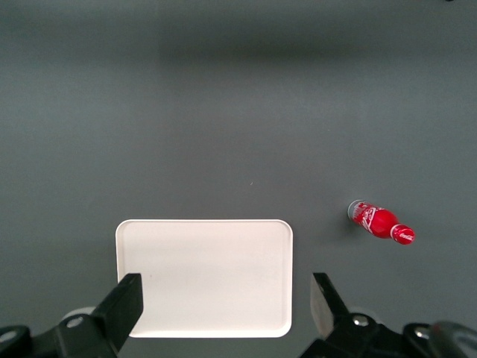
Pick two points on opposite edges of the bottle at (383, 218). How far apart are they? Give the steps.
Actual span ≈ 4.9 cm
Endpoints: (375, 235), (388, 210)
Apparent span = sqrt((388 - 375)^2 + (235 - 210)^2) = 28 px
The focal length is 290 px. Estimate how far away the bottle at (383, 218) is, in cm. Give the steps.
Distance = focal length * actual span / apparent span = 290 * 4.9 / 28 = 50.8 cm
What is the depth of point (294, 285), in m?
0.63
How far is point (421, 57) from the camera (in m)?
0.59
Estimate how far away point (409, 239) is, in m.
0.43
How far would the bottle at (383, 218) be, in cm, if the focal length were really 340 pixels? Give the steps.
Distance = focal length * actual span / apparent span = 340 * 4.9 / 28 = 59.5 cm
